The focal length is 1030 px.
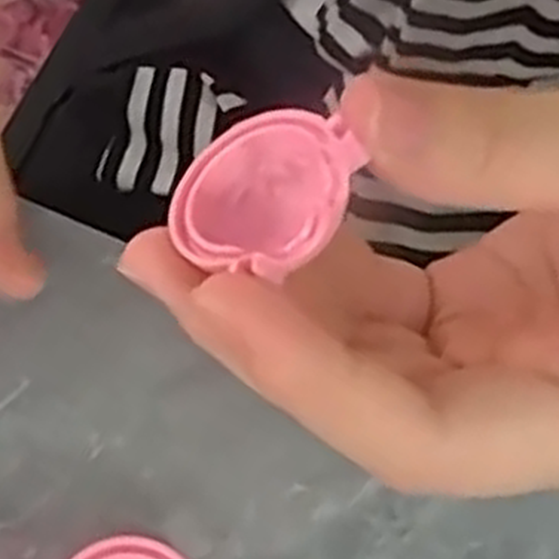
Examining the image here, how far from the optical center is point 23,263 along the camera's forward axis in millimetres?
218

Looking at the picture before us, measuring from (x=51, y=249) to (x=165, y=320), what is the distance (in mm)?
31

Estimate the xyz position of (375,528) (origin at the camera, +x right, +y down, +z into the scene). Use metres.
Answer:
(0.019, 0.050, 0.211)

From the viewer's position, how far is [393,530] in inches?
8.32

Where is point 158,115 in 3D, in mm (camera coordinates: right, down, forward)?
(-49, -67, 414)

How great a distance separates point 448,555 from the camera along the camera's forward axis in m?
0.21

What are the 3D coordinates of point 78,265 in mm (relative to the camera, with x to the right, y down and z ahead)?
(-46, -3, 230)

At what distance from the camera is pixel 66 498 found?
212mm

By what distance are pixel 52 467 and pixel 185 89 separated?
0.23 meters

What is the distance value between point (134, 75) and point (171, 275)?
0.28 metres

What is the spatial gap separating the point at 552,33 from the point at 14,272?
16.6 cm

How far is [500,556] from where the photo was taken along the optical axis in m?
0.21

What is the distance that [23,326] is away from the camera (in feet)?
0.74

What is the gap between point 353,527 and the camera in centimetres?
21.1

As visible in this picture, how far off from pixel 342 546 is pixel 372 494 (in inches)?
0.47

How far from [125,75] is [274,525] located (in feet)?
0.86

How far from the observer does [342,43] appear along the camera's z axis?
32.6cm

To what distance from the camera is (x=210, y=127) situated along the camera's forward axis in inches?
16.15
